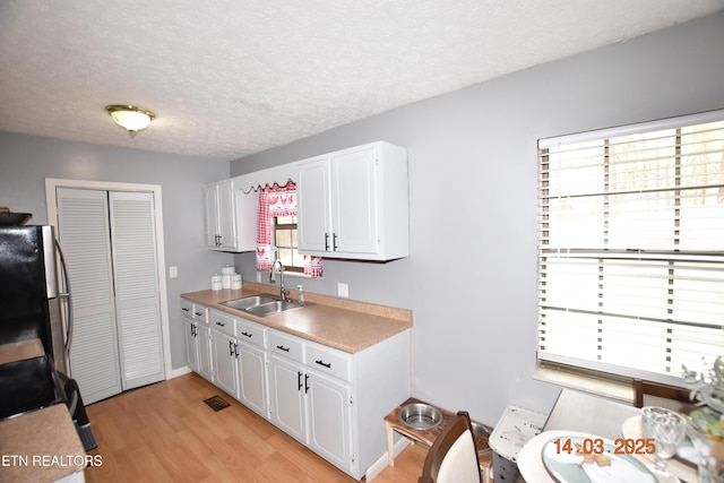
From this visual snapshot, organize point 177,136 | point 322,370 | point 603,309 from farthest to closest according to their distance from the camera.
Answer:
point 177,136 → point 322,370 → point 603,309

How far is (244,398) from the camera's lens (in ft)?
8.83

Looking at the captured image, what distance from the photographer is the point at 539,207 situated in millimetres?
1723

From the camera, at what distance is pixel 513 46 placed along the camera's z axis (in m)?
1.50

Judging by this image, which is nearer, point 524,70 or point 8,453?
point 8,453

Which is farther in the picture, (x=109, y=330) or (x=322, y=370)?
(x=109, y=330)

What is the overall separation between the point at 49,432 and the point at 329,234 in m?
1.73

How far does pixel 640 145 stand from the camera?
4.86 ft

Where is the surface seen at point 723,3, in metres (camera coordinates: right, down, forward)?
(1.43, -0.94, 1.24)

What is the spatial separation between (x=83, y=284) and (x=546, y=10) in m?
3.87

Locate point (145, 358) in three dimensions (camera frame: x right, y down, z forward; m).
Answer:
(-2.24, 1.20, 3.25)

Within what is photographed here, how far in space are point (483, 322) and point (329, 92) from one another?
1.72 m

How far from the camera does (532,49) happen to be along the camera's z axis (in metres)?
1.53

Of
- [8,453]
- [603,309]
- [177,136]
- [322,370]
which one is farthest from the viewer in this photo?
[177,136]

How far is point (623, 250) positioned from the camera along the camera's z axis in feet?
5.06

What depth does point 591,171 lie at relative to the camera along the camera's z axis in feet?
5.31

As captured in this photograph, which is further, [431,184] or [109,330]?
[109,330]

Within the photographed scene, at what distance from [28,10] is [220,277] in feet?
9.41

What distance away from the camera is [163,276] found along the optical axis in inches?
132

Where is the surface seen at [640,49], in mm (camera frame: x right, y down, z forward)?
(1276, -880, 1440)

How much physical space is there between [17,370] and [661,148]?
294 cm

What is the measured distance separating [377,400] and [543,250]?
1354 millimetres

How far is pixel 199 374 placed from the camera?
11.2ft
